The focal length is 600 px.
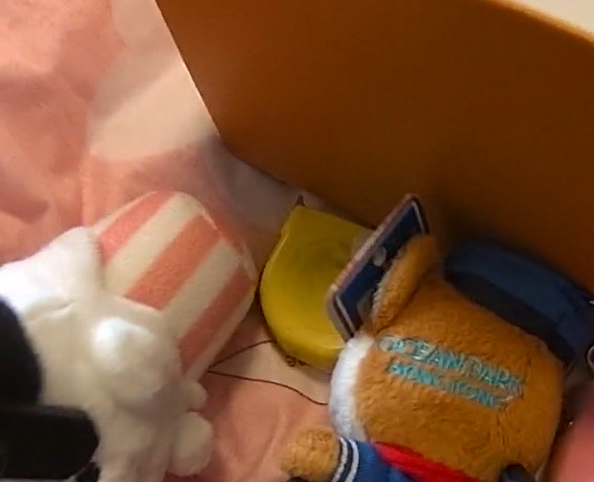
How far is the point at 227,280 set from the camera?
177mm

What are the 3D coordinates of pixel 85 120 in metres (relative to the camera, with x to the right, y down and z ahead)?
(-0.082, -0.047, 0.219)

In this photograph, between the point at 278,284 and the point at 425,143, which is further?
the point at 278,284

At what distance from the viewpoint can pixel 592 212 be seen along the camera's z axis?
125 millimetres

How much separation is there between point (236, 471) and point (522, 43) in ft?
0.470

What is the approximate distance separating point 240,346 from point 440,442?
8.4 cm

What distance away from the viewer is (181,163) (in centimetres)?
21.7

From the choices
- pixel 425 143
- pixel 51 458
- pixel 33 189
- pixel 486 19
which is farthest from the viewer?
pixel 33 189

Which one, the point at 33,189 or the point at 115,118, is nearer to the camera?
the point at 33,189

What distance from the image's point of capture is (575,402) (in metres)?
0.159

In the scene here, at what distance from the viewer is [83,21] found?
20.8cm

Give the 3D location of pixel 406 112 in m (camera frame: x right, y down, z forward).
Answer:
(0.025, -0.031, 0.139)

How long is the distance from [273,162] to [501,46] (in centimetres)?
12.2

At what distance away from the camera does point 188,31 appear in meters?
0.169

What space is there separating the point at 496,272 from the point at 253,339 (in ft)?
0.282

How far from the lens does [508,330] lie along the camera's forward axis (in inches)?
5.79

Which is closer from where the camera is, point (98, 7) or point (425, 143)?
point (425, 143)

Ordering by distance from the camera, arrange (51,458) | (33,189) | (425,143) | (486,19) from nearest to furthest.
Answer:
(486,19) → (51,458) → (425,143) → (33,189)

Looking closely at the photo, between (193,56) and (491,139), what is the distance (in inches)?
3.85

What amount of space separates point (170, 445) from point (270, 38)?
0.110 meters

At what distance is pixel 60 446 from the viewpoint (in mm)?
125

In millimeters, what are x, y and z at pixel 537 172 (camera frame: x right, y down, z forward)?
(53, -16, 127)

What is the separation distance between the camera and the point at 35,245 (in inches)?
7.67
